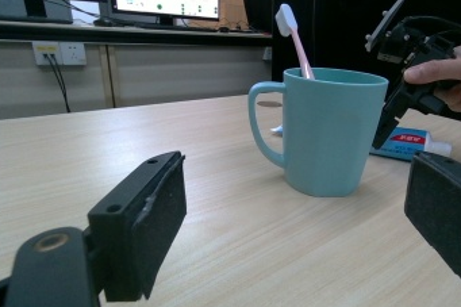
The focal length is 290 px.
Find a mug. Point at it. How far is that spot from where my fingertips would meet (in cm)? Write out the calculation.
Where the fingertips would meet: at (291, 168), depth: about 11.4 cm
Mug: at (331, 131), depth: about 22.9 cm
Forward = object depth - fingertip depth = 22.9 - 11.4 = 11.5 cm
Right of the fingertips: about 4.1 cm
Down from the fingertips: about -2.1 cm
Straight-line distance = sqrt(forward^2 + right^2 + down^2) = sqrt(11.5^2 + 4.1^2 + (-2.1)^2) = 12.4 cm
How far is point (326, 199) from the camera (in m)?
0.255
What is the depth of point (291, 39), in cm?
143.5
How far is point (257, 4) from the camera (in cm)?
204.0
